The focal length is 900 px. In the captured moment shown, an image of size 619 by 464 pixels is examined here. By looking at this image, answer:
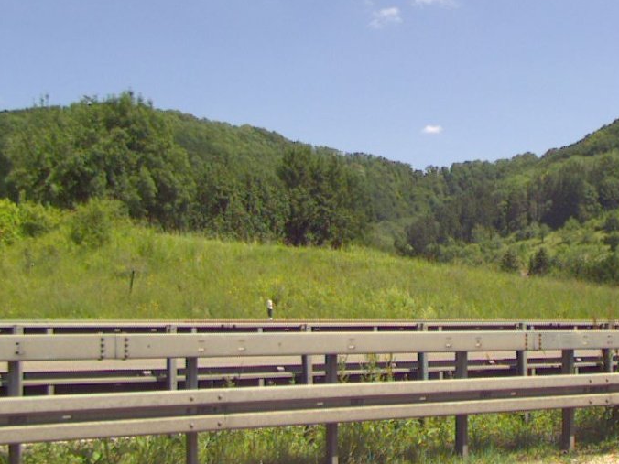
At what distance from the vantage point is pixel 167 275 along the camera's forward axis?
31656 millimetres

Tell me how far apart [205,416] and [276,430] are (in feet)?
4.39

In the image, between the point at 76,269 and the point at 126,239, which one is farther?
the point at 126,239

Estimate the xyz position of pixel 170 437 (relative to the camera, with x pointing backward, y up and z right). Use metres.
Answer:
(-7.78, -1.71, -1.19)

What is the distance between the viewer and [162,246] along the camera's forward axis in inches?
1331

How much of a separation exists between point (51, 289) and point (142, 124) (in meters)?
31.7

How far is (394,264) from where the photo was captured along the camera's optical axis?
121ft

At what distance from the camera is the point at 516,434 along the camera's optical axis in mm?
8747

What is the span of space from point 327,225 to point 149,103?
16.9m

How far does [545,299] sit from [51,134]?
32.6 m

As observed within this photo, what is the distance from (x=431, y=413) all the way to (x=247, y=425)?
2.24 metres

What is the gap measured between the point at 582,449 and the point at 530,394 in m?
0.81

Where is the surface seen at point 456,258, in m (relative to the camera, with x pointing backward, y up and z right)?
(-39.68, -1.15, 6.57)

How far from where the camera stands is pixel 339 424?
798 cm

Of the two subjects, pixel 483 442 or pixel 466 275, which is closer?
pixel 483 442

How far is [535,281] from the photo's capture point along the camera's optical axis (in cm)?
3867

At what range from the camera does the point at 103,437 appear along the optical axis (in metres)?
7.54

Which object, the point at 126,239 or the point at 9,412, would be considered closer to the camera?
the point at 9,412

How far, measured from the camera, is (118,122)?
56658 millimetres

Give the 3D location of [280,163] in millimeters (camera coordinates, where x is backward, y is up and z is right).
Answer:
(-71602, 5163, -2167)

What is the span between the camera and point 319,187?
69.9 meters

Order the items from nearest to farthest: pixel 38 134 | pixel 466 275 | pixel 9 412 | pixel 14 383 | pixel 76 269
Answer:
1. pixel 9 412
2. pixel 14 383
3. pixel 76 269
4. pixel 466 275
5. pixel 38 134

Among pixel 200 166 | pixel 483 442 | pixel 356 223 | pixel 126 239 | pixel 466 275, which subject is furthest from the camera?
pixel 356 223
